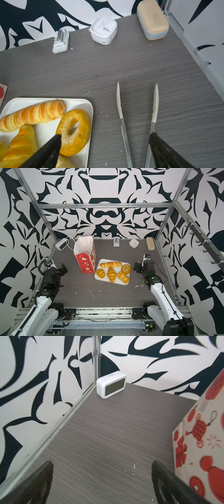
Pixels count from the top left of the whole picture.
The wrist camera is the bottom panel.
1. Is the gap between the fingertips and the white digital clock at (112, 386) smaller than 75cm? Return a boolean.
True
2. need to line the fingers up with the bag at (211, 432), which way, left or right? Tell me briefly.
For the bag at (211, 432), it's right.
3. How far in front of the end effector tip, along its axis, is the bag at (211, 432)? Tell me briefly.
That'd be 7.2cm.
